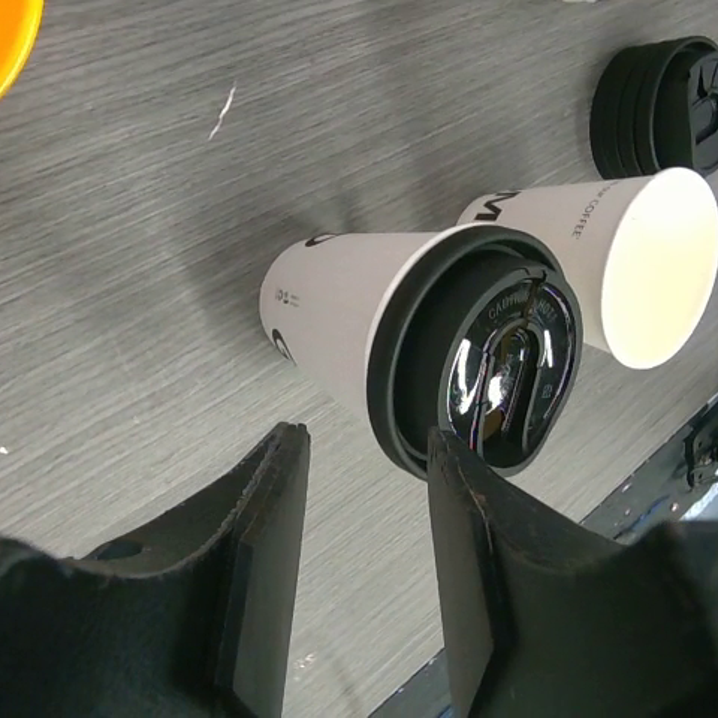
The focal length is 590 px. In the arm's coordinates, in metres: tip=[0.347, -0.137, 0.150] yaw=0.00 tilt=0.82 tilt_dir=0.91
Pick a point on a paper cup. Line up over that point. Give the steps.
Paper cup: pixel (634, 243)
Spot straight below the gripper: (195, 336)
Gap right in the image ≈ 0.152 m
Gap up in the image ≈ 0.041 m
Image right, in the arm's axes = (cos(yaw), sin(yaw)) = (cos(0.00), sin(0.00)) = (1.000, 0.000)
Image up, in the arm's axes = (-sin(yaw), cos(yaw)) = (0.000, 1.000)
Move = gap right × image right + gap up × image up = 0.152 × (1.000, 0.000) + 0.041 × (0.000, 1.000) = (0.152, 0.041) m
Goal = tip + move = (0.347, -0.137) + (0.152, 0.041) = (0.499, -0.096) m
Distance to move = √(0.152² + 0.041²) = 0.157 m
Lined up to begin with (within 0.02 m)? 0.157 ≥ 0.02, so no
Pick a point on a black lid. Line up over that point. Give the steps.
Black lid: pixel (667, 100)
Spot straight below the gripper: (195, 336)
Gap right in the image ≈ 0.260 m
Gap up in the image ≈ 0.115 m
Image right, in the arm's axes = (cos(yaw), sin(yaw)) = (cos(0.00), sin(0.00)) = (1.000, 0.000)
Image up, in the arm's axes = (-sin(yaw), cos(yaw)) = (0.000, 1.000)
Move = gap right × image right + gap up × image up = 0.260 × (1.000, 0.000) + 0.115 × (0.000, 1.000) = (0.260, 0.115) m
Goal = tip + move = (0.347, -0.137) + (0.260, 0.115) = (0.607, -0.022) m
Distance to move = √(0.260² + 0.115²) = 0.284 m
Lined up to begin with (within 0.02 m)? 0.284 ≥ 0.02, so no
